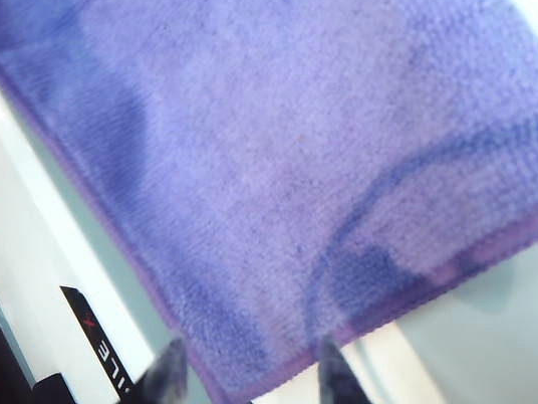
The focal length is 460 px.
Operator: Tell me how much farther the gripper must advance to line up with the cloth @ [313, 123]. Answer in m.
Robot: about 0.063 m
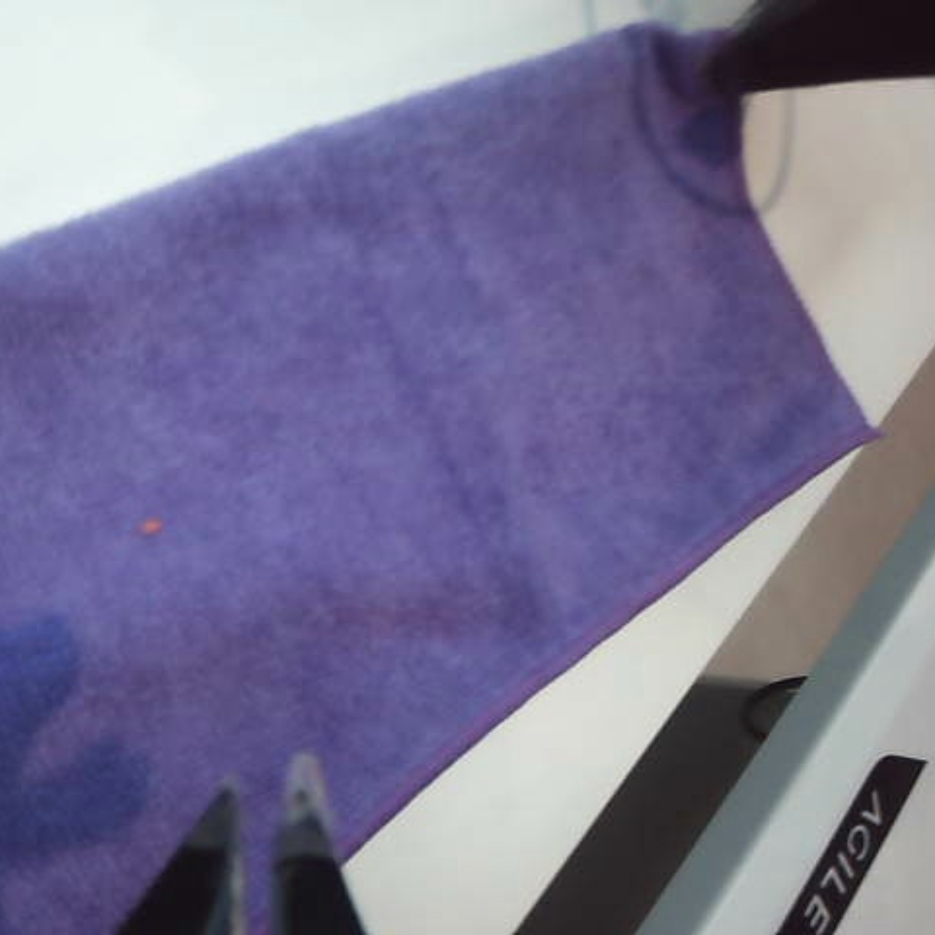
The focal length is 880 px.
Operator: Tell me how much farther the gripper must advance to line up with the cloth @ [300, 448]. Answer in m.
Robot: about 0.117 m
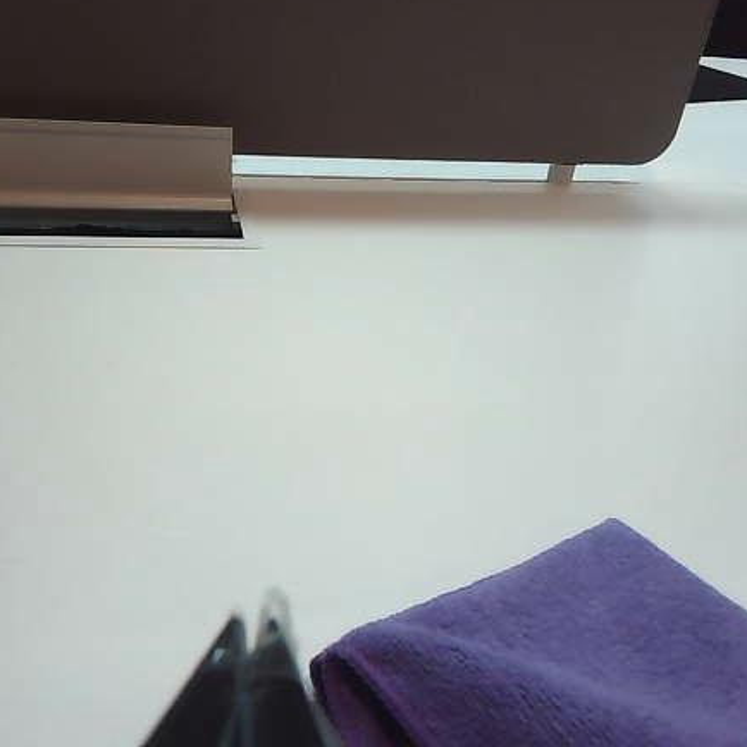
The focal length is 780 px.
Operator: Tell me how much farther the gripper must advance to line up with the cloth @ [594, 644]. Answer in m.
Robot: about 0.113 m
